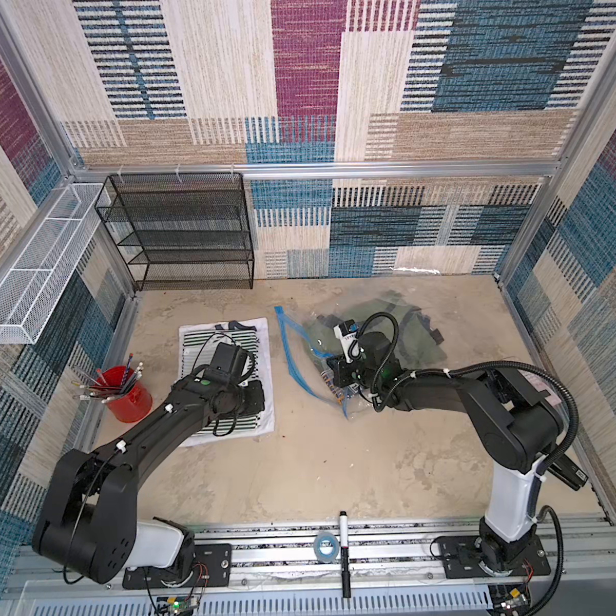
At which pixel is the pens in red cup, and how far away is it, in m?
(104, 391), 0.885 m
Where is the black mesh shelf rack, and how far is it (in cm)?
(170, 231), 112.2 cm
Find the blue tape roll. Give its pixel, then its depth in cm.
(324, 558), 75.6 cm
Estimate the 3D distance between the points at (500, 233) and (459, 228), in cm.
12.5
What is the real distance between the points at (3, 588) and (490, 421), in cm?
91.3
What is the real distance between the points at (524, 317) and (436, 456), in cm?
55.9
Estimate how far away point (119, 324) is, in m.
1.201
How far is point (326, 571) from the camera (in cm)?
74.5
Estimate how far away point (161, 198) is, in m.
1.044
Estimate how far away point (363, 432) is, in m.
0.921
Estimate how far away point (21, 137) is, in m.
0.800
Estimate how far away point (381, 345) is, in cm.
76.7
